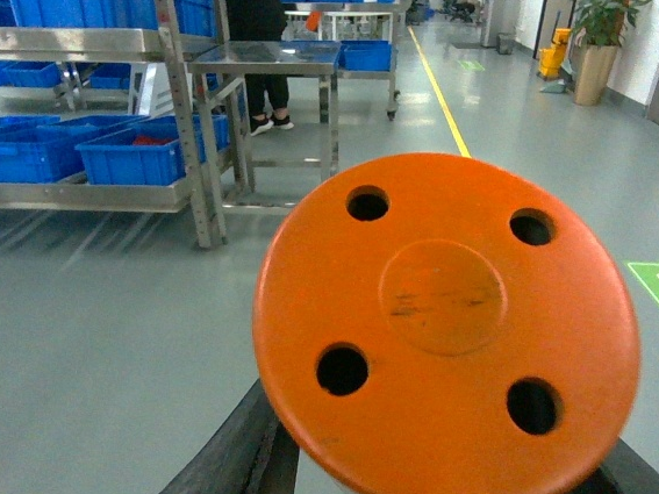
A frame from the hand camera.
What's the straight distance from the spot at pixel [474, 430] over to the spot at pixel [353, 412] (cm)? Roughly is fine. 2
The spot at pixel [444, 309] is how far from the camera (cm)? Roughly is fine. 8
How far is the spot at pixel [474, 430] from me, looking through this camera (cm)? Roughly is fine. 7
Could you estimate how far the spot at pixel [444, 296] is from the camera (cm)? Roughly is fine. 8
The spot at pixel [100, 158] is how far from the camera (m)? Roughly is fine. 1.83
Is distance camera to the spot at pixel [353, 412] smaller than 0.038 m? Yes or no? no
